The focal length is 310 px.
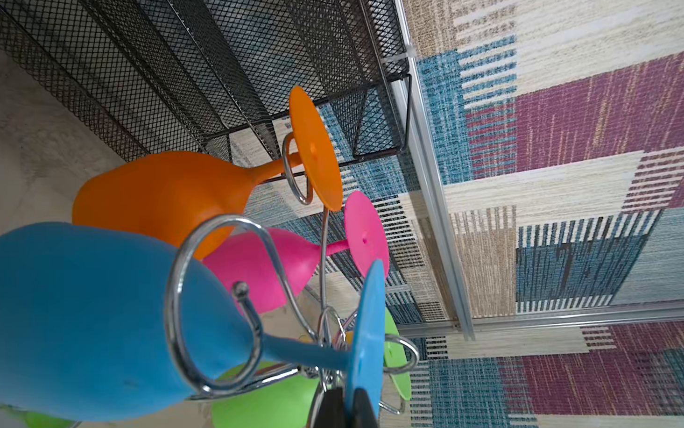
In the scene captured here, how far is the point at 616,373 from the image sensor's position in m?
0.738

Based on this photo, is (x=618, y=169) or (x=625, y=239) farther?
(x=625, y=239)

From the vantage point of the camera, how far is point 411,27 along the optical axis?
36.1cm

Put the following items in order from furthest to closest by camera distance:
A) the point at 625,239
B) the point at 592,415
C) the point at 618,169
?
1. the point at 592,415
2. the point at 625,239
3. the point at 618,169

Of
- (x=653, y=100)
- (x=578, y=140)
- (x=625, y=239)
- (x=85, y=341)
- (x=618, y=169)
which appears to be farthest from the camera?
(x=625, y=239)

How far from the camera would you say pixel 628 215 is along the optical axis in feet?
1.751

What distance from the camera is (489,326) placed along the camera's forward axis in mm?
898

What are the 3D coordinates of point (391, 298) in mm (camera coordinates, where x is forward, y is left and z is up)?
(878, -139, -224)

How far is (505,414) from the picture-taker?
0.777 metres

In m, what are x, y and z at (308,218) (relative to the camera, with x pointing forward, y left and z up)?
(0.641, 0.070, -0.009)

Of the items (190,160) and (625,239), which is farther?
(625,239)

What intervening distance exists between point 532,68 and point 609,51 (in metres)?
0.076

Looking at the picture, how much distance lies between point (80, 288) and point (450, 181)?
50.2 cm

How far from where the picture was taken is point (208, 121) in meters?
0.441

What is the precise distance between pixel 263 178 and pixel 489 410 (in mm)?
885

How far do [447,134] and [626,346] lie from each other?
75.2 centimetres

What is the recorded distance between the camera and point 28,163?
33.3cm

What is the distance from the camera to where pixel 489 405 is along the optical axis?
0.802m

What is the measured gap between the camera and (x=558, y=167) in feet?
1.563

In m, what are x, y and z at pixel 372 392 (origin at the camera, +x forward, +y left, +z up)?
(0.121, -0.012, -0.066)

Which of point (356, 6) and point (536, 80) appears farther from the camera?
point (536, 80)

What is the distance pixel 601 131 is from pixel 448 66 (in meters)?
0.230

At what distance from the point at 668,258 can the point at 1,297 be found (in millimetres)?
916
